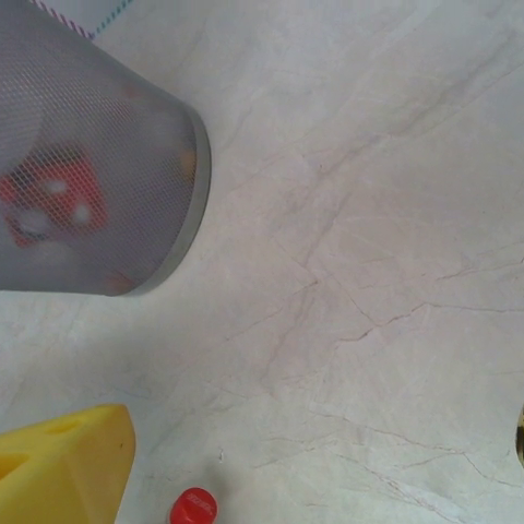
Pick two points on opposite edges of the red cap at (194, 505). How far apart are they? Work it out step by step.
True size ≈ 3.2 cm
Edge pixels: (173, 505), (217, 505)
Size in the image = 217 − 173 = 44 px
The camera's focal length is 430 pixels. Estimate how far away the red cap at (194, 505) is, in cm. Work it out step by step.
Distance from the camera = focal length × true size / size in the image = 430 × 3.2 / 44 = 31.3 cm
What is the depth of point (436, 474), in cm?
24.2
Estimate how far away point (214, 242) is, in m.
0.377
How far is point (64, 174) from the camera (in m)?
0.298
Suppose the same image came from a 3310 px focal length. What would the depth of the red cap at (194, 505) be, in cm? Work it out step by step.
Distance from the camera = focal length × true size / size in the image = 3310 × 3.2 / 44 = 240.7 cm
